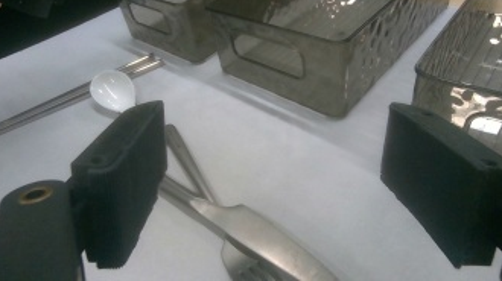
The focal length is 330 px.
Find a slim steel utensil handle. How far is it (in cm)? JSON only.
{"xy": [146, 63], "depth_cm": 40.8}
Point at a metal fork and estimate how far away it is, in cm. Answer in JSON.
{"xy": [263, 257], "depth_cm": 19.8}
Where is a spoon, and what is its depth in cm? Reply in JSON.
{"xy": [111, 84], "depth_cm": 35.5}
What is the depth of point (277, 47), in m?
0.311
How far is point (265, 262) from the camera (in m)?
0.196
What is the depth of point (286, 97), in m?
0.311
